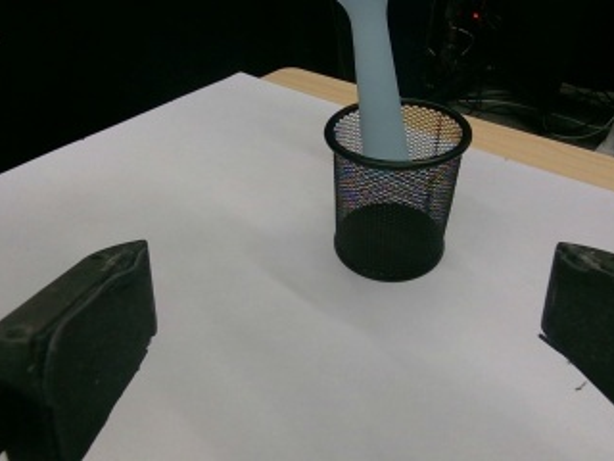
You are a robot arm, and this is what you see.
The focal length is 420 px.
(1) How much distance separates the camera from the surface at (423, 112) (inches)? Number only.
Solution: 11.2
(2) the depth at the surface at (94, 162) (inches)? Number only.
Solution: 17.8
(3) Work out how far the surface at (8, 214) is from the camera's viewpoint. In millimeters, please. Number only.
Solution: 392
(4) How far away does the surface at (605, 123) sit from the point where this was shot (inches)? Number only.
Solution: 63.0
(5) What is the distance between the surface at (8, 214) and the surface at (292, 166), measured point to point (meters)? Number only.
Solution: 0.272
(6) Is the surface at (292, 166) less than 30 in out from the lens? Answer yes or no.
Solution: Yes
